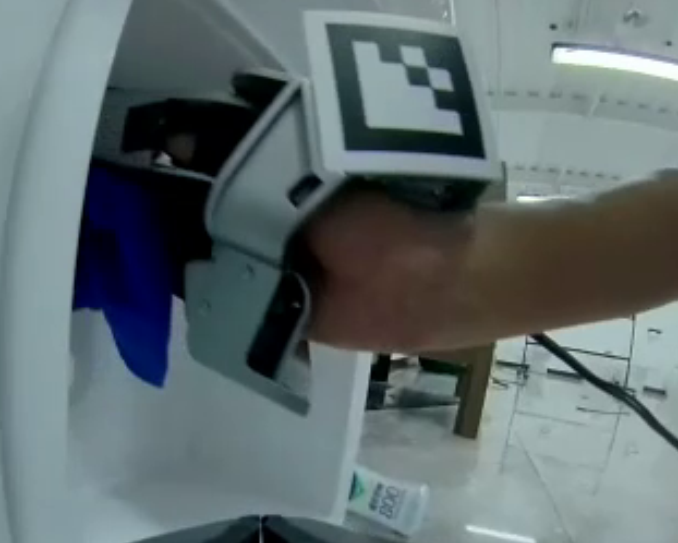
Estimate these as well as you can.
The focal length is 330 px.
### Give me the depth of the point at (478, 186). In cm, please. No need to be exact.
The depth is 14cm.

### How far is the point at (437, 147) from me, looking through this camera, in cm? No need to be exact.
The depth is 13cm.

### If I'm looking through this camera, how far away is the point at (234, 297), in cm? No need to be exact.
Maybe 13cm.

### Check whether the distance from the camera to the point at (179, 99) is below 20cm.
Yes

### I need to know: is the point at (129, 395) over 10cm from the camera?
Yes

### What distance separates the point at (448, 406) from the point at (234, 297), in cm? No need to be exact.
It comes to 132cm.

